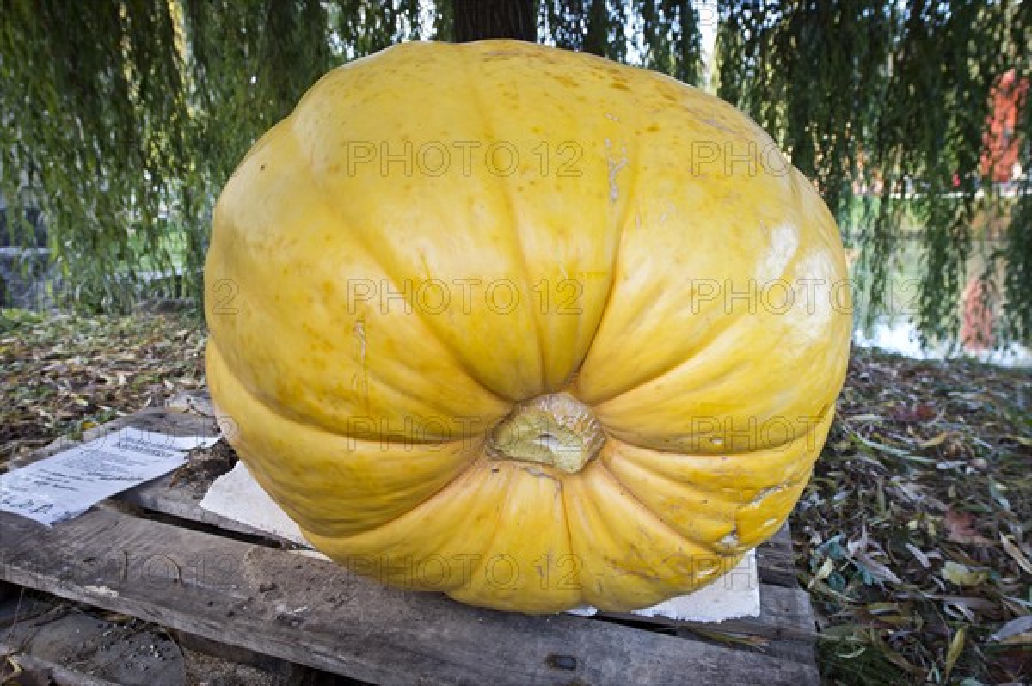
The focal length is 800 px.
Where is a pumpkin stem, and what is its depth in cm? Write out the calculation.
Position in the image: (549, 434)
Edges: (491, 435), (604, 432)
Apparent size = √((604 − 491)² + (435 − 432)²) = 113 px
Actual size ≈ 14.6 cm
Depth = focal length × actual size ÷ apparent size = 800 × 14.6 ÷ 113 = 103.4 cm
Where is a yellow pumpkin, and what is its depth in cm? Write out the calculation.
Position in the image: (525, 325)
Edges: (210, 253), (835, 398)
Apparent size = √((835 − 210)² + (398 − 253)²) = 642 px
Actual size ≈ 79.7 cm
Depth = focal length × actual size ÷ apparent size = 800 × 79.7 ÷ 642 = 99.3 cm
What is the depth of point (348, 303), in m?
0.937
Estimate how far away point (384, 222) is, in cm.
94.1
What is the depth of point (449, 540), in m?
1.070
